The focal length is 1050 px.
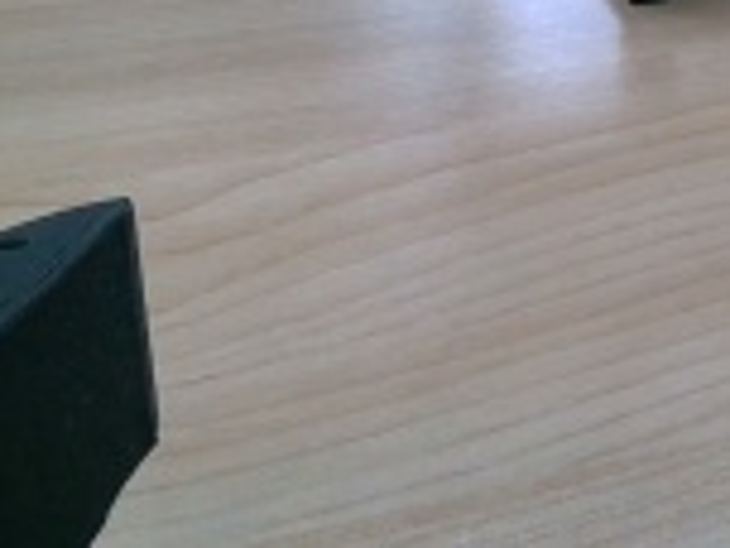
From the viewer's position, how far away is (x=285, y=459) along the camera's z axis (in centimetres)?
16.1

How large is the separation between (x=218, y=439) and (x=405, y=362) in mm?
30

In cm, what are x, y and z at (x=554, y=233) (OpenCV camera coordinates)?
(3.5, -0.7, 18.8)

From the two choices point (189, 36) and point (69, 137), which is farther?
point (189, 36)

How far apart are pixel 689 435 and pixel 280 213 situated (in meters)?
0.086

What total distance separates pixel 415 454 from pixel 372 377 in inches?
0.65

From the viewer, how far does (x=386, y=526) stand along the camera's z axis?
0.151 metres

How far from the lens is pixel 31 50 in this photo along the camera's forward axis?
247 millimetres

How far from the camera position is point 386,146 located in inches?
8.30

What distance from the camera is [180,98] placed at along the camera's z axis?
0.229 meters

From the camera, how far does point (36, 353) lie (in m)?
0.080

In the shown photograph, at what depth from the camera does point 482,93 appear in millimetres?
220

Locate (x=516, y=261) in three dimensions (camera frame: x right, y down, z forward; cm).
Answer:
(2.7, -0.2, 18.4)

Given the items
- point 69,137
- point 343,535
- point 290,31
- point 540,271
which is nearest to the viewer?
point 343,535

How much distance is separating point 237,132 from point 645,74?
8.8 centimetres

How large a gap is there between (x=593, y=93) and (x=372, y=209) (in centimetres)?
5.7

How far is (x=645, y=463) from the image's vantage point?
0.497 feet

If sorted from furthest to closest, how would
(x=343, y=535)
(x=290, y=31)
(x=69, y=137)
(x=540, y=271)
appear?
(x=290, y=31)
(x=69, y=137)
(x=540, y=271)
(x=343, y=535)

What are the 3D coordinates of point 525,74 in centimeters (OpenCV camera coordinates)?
(3.5, -4.4, 22.4)

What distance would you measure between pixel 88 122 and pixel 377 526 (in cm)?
11.5

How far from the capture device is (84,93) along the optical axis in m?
0.233

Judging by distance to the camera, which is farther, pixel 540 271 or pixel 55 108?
pixel 55 108
